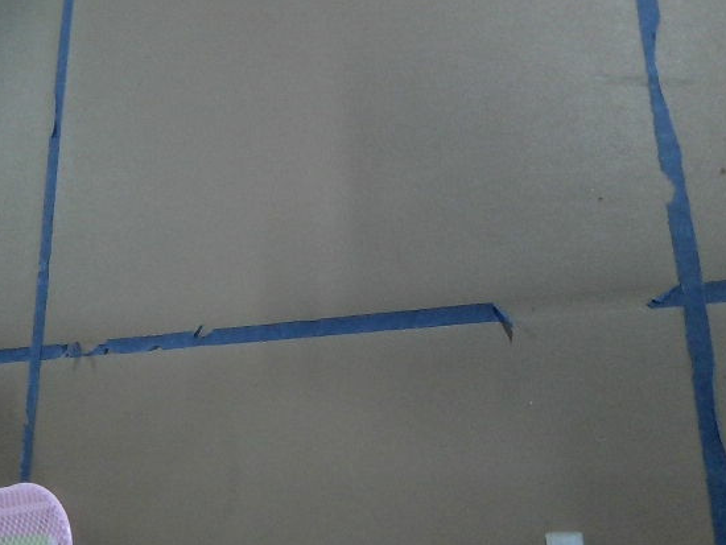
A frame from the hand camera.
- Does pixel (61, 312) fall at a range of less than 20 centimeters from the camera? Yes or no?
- no
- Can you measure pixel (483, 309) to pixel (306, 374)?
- roughly 10.4 centimeters
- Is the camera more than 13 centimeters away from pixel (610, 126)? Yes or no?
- yes
